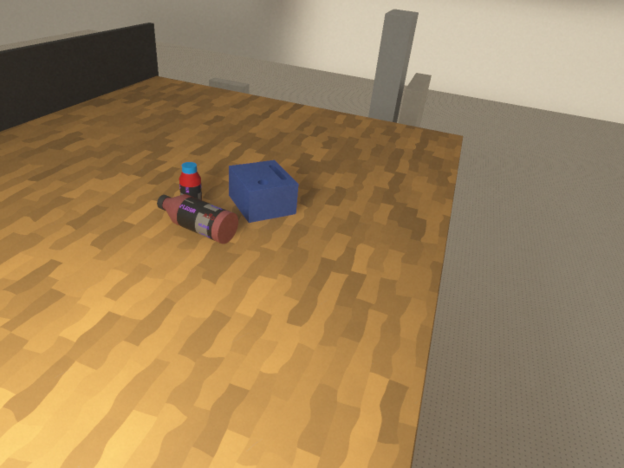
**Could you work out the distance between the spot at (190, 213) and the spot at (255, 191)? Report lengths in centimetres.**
13.6

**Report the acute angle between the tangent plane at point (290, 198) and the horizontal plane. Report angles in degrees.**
90

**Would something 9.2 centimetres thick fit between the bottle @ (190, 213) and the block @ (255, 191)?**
No.

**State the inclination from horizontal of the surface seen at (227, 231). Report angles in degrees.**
90

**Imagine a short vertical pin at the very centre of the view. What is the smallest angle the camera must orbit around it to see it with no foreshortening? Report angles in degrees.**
33

